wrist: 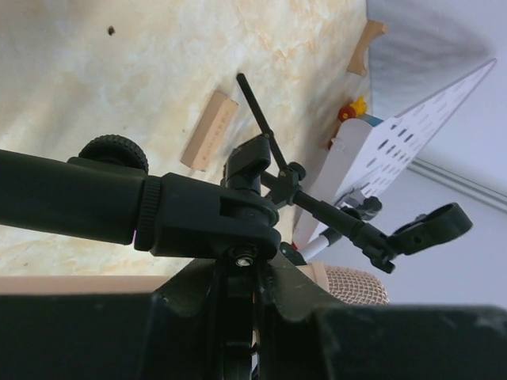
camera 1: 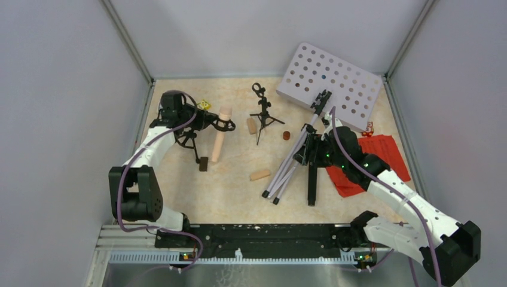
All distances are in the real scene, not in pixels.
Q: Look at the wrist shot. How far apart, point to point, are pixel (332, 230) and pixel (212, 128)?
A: 27.9 cm
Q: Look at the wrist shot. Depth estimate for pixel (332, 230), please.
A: 51.9 cm
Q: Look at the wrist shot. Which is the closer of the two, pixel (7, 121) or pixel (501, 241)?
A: Pixel (7, 121)
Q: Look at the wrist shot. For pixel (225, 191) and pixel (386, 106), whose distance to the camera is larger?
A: Pixel (386, 106)
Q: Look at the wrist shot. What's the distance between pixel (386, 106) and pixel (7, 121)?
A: 72.2 cm
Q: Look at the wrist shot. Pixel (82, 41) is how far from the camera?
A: 20.2 cm
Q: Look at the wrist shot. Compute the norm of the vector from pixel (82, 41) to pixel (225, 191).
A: 15.9 cm
